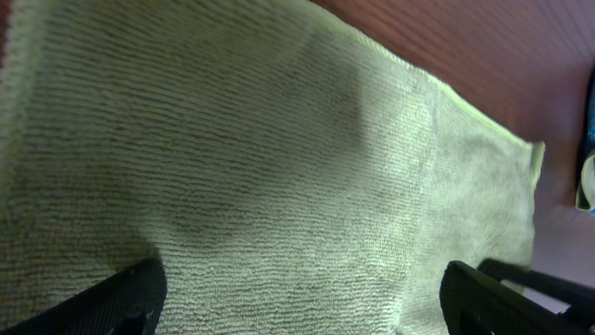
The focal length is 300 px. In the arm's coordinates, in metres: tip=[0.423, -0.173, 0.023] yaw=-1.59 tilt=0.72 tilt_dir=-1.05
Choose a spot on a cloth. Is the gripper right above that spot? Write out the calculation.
Cloth: pixel (232, 143)
Where the gripper would land: (250, 245)
Error right in the picture ≈ -0.007 m
Error up in the picture ≈ 0.041 m
Picture right, in the arm's axes = (cos(yaw), sin(yaw)) = (cos(-1.59), sin(-1.59)) = (-0.019, -1.000)
Picture up, in the arm's axes = (-sin(yaw), cos(yaw)) = (1.000, -0.019)
Move = error right × picture right + error up × picture up = -0.007 × (-0.019, -1.000) + 0.041 × (1.000, -0.019) = (0.041, 0.006) m
New position = tip + move = (0.423, -0.173) + (0.041, 0.006) = (0.464, -0.167) m
Length of the move = √(0.041² + 0.006²) = 0.041 m
Lined up (within 0.02 m)? 0.041 ≥ 0.02, so no
